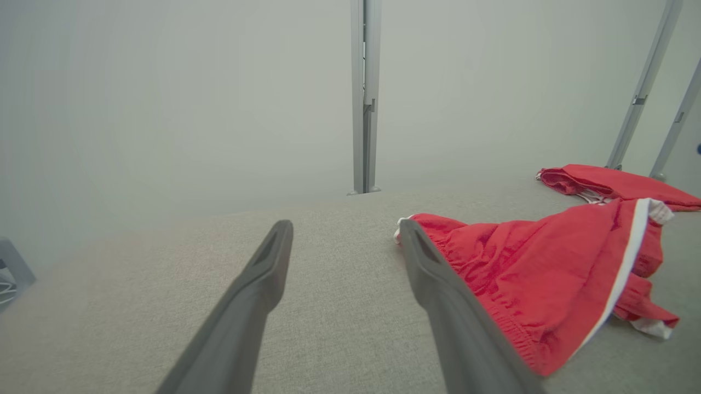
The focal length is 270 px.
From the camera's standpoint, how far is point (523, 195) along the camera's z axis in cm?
45.2

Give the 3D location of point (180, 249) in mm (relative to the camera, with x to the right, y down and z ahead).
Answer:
(-219, 51, 343)

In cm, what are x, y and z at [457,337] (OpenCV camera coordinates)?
(2.5, 2.9, 6.1)

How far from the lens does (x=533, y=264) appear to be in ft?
0.749

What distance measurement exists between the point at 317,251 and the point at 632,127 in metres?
1.265

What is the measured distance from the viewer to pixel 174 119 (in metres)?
0.613

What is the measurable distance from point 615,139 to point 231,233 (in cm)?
131.4

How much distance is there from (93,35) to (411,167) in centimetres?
80.6

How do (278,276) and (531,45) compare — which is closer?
(278,276)

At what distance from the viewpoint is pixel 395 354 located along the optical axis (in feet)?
0.676

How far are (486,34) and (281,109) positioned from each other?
57.3 centimetres

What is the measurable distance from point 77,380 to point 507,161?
3.464ft

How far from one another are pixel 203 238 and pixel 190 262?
56 millimetres

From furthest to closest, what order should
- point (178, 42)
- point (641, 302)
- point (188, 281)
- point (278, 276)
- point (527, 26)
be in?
point (527, 26), point (178, 42), point (188, 281), point (641, 302), point (278, 276)

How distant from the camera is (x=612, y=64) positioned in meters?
0.808

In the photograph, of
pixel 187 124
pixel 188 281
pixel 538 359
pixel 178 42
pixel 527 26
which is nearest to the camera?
pixel 538 359

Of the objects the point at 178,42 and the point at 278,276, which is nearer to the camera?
the point at 278,276

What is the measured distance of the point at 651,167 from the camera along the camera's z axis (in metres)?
0.913

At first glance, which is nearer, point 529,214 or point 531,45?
point 529,214

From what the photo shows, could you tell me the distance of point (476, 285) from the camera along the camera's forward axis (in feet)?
0.767

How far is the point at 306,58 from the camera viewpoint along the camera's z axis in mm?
627

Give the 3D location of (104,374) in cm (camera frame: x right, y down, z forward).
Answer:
(-18.9, 12.7, 19.6)

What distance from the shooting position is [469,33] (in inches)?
27.00
